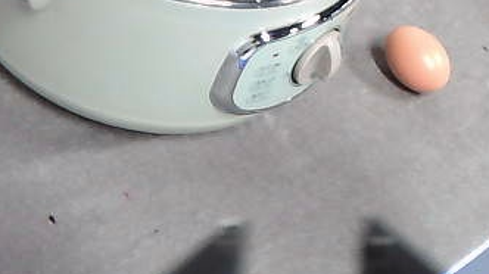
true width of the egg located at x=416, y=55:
0.05 metres
